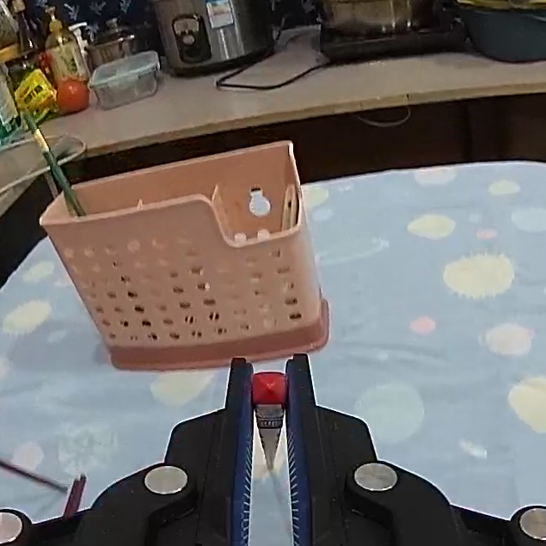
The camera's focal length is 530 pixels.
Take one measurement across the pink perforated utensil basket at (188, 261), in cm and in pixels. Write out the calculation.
Real size ≈ 15.9 cm
Edge pixels: (163, 166), (204, 366)
Size in pixels = √((204 − 163)² + (366 − 166)²) = 204 px
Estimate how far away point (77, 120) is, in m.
1.029
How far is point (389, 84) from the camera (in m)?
0.810
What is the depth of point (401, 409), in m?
0.331
